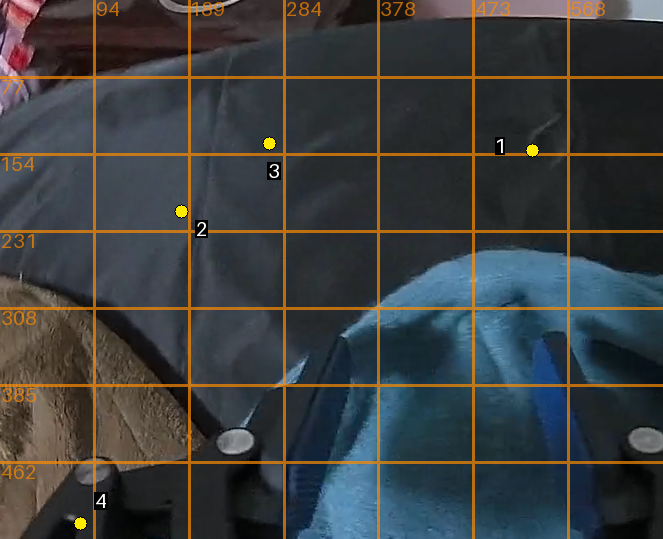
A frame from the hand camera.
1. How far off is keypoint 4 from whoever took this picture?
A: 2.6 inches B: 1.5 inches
A
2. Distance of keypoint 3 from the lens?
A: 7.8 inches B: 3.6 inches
A
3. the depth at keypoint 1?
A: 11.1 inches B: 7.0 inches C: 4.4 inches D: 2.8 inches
B
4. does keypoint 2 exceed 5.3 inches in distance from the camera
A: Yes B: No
A
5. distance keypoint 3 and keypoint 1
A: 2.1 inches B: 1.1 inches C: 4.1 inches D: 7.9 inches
C
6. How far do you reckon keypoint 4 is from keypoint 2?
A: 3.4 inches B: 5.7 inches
B
